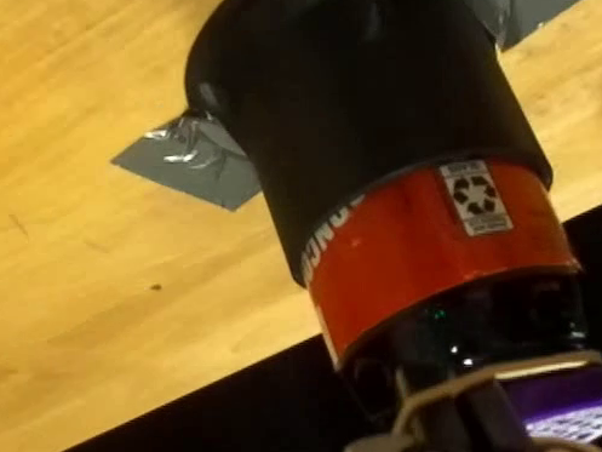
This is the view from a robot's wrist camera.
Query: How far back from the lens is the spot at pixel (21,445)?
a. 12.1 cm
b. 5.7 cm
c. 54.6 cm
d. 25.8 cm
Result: c
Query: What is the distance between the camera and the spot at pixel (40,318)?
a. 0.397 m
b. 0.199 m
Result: a
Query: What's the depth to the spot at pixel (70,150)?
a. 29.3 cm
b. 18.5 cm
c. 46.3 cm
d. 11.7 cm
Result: a
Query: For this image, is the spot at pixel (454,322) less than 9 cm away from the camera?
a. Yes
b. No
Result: b
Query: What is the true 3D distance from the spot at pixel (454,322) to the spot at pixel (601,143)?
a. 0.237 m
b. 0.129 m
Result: a
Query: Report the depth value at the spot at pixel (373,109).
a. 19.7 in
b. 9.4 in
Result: b
